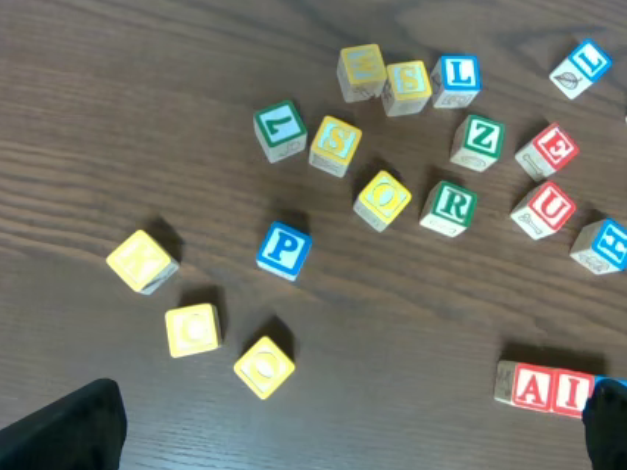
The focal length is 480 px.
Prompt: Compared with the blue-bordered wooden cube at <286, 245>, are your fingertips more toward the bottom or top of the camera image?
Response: The fingertips are nearer the bottom of the camera image than the blue-bordered wooden cube at <286, 245>.

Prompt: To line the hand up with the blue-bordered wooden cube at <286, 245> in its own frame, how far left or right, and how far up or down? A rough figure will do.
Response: The in-plane displacement from the gripper axis to the blue-bordered wooden cube at <286, 245> amounts to 4 cm left and 8 cm down.

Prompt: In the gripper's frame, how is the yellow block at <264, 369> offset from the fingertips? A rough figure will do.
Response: The TCP reaches the yellow block at <264, 369> after a tool-frame translation of 6 cm left, 14 cm down and 17 cm forward.

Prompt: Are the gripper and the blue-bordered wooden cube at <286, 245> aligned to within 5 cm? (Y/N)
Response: N.

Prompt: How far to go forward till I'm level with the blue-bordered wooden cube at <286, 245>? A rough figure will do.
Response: Something like 22 cm.

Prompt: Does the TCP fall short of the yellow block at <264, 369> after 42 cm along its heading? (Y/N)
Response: N.

